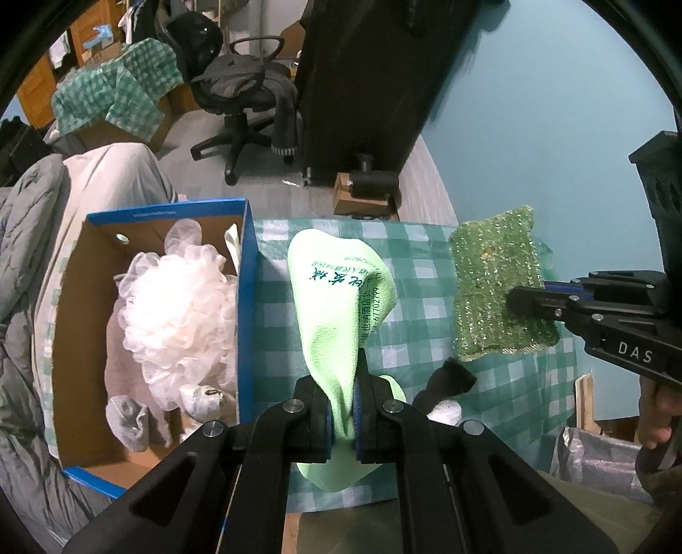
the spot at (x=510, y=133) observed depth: 47.1 cm
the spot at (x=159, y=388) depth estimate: 17.8 cm
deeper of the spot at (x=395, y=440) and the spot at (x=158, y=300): The spot at (x=158, y=300)
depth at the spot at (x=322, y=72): 64.0 cm
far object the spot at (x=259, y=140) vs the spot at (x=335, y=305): The spot at (x=259, y=140)
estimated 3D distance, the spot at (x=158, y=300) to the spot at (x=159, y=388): 7.8 cm
